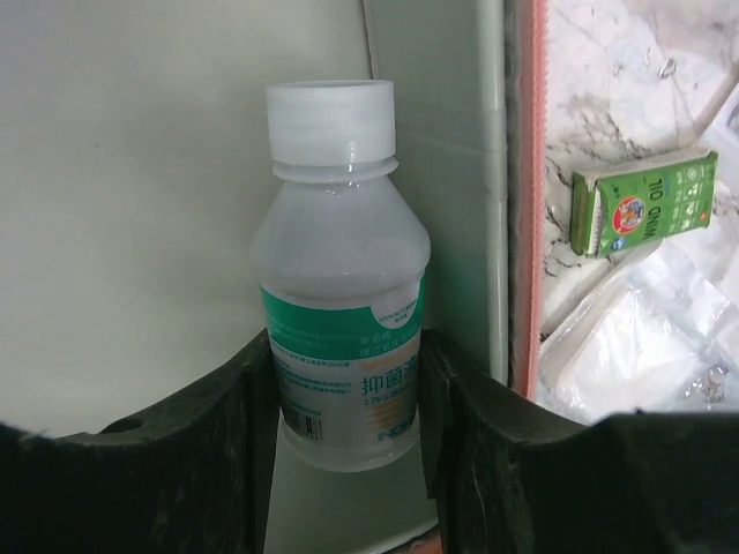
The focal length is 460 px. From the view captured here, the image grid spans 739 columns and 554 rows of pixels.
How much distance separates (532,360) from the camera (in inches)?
4.28

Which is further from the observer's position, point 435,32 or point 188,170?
point 188,170

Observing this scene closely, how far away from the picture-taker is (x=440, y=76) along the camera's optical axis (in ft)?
0.327

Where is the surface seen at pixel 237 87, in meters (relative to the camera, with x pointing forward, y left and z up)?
(0.135, 0.040, 0.057)

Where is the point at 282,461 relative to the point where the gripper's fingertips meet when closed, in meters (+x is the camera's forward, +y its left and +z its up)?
(0.050, 0.032, -0.062)

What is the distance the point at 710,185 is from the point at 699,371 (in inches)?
4.86

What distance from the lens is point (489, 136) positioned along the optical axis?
0.290 ft

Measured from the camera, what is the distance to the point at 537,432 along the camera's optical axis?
65mm

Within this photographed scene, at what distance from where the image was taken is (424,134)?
0.376 ft

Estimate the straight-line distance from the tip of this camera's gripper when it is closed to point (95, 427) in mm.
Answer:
104

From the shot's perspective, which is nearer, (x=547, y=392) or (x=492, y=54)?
(x=492, y=54)

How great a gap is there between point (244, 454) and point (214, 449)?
20 millimetres

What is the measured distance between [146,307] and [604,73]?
19.1cm

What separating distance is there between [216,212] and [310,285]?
0.065 m

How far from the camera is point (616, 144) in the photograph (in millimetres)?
189

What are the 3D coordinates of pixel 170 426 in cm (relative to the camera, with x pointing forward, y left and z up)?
(7.1, 3.2, -2.3)

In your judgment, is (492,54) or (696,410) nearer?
(492,54)

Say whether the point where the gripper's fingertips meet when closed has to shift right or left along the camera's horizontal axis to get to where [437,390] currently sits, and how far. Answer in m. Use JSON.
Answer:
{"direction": "right", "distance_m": 0.022}

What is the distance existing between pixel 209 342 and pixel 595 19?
18.5cm

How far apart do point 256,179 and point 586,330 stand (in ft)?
0.530

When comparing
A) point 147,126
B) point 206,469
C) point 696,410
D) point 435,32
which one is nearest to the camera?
point 206,469

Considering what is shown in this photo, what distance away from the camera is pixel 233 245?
0.154 m

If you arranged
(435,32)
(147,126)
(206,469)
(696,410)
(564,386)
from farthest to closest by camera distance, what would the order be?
(696,410) → (564,386) → (147,126) → (435,32) → (206,469)

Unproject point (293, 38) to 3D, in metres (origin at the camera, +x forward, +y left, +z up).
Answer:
(0.134, 0.023, 0.071)

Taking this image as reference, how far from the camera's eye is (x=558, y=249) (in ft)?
0.663

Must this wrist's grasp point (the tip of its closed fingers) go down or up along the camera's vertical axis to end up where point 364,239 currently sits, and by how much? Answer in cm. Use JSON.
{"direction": "up", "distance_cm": 2.7}

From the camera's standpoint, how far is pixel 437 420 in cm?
10.5
